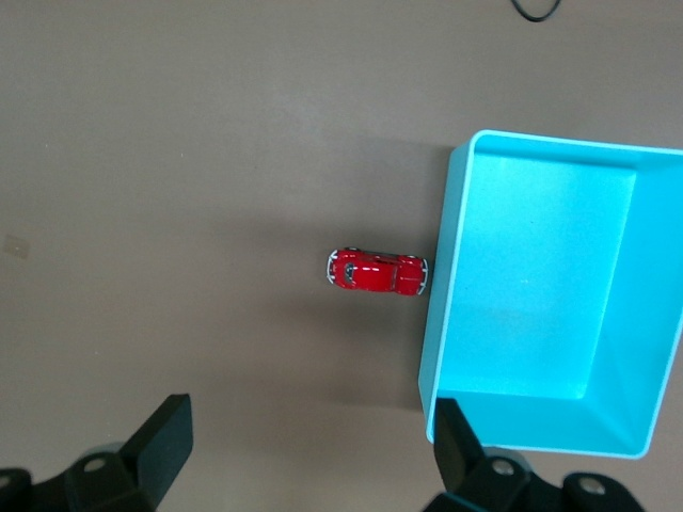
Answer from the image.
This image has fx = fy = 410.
**Question:** Estimate, in the real 3D scene, the distance from the spot at 43,66 to the spot at 125,482. Measure in centimetres.
**Answer:** 51.3 cm

**Question:** Depth to the spot at 575,114, please. Measure in centimetres.
**Answer:** 46.5 cm

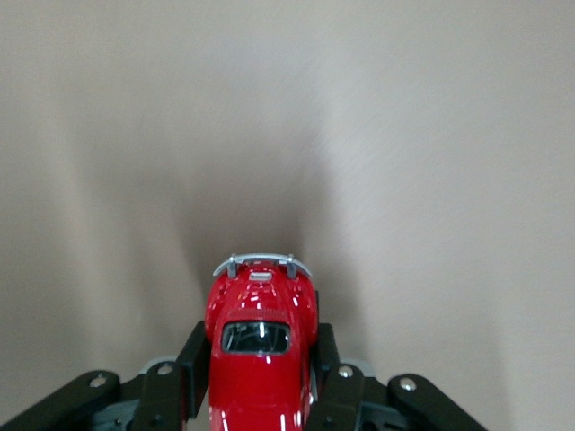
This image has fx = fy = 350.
**Question:** Estimate, in the real 3D scene, the distance from the spot at 361,391 to the spot at 210,200. Measure in centimetres.
**Answer:** 11.6 cm

**Question:** Depth to the spot at 361,391, please. Measure in centimetres.
**Answer:** 10.7 cm

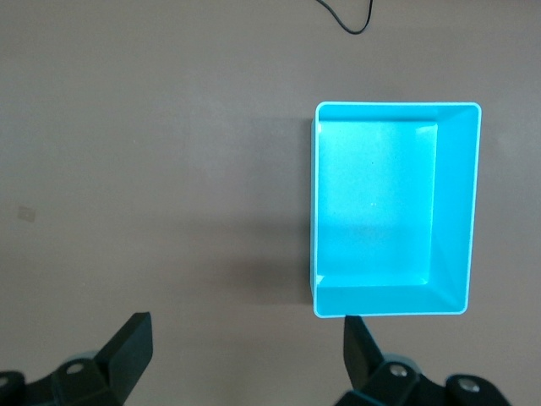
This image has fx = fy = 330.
**Question:** Estimate, in the real 3D scene, the distance from the spot at 473,123 to the spot at 87,290. Measure in centimetres.
**Answer:** 69.5 cm

**Question:** Depth to the spot at 421,391, please. Measure in centimetres.
**Answer:** 9.9 cm

